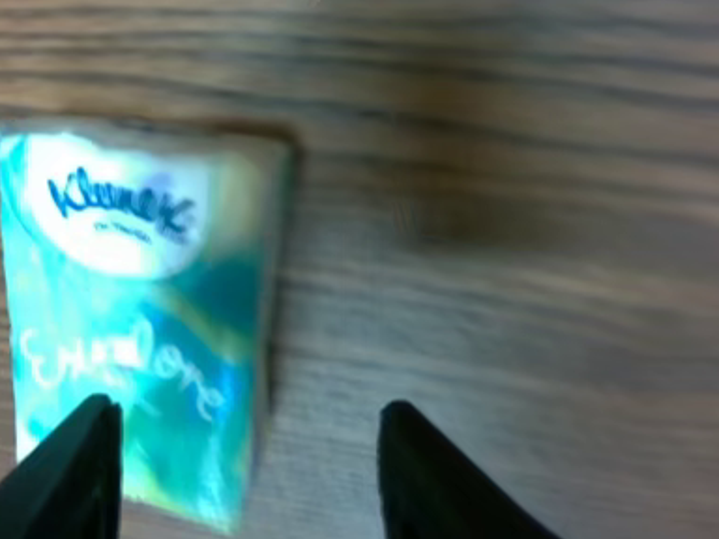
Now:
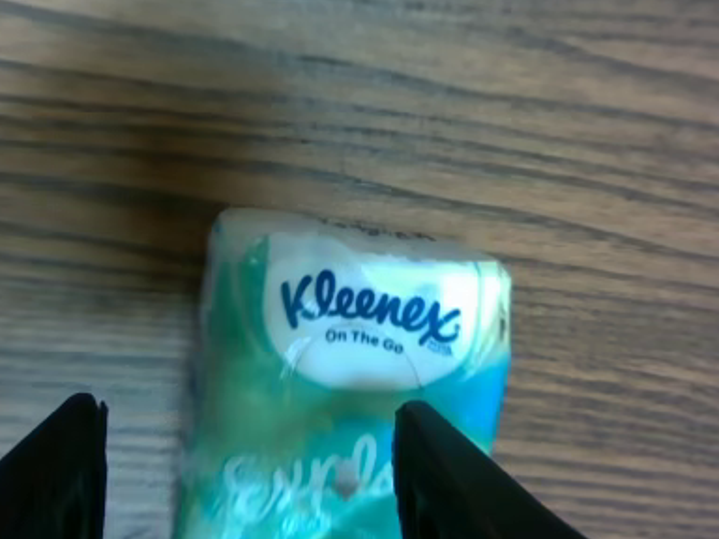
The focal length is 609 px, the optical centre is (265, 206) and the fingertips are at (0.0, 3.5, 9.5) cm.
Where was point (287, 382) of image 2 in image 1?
[61, 268]
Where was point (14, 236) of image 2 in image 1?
out of view
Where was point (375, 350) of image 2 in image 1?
[131, 240]
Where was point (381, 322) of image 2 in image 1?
[127, 213]
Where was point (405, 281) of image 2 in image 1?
[142, 174]
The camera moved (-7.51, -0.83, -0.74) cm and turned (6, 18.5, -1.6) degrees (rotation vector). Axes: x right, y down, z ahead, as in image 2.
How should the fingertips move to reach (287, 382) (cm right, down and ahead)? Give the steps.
Match in image 1: (61, 268)
Lens distortion: small
With the camera's turn undone = (61, 268) rotated by (-6, -18.5, 1.6) degrees = (-204, 342)
Parallax in x = -204 - 287 = -491 px
Pixels from centre = -204 - 265 = -469 px
Depth = (focal length * move right - pixels from centre * move ahead) / parallax = (609 * (-7.51) - (-469) * (-0.74)) / (-491) = (-4573.59 - 347.06) / (-491) = -4920.65 / (-491) = 10.0 cm
Right of the camera = (x - centre x) * depth / focal length = (287 - 265) * 10.0 / 609 = 0.4 cm
Down from the camera = (y - centre y) * depth / focal length = (382 - 206) * 10.0 / 609 = 2.9 cm
From the fingertips = (right, down, depth) - fingertips = (0.4, 2.9, 10.0) - (0.0, 3.5, 9.5) = (0.4, -0.6, 0.5) cm
Is that point where the fingertips would close? maybe
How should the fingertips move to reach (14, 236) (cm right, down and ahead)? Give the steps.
Match in image 1: out of view, so can't triangulate
Depth by eye ≈ 11.8 cm
Right of the camera = (x - centre x) * depth / focal length = (14 - 265) * 11.8 / 609 = -4.9 cm
Down from the camera = (y - centre y) * depth / focal length = (236 - 206) * 11.8 / 609 = 0.6 cm
From the fingertips = (right, down, depth) - fingertips = (-4.9, 0.6, 11.8) - (0.0, 3.5, 9.5) = (-4.9, -2.9, 2.3) cm
Is that point where the fingertips would close? no
